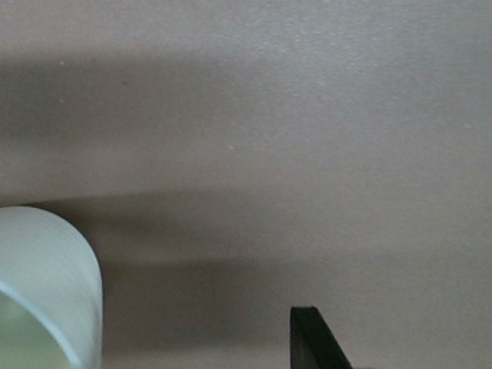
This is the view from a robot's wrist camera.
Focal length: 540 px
To line up with the cup, the gripper must shift left.
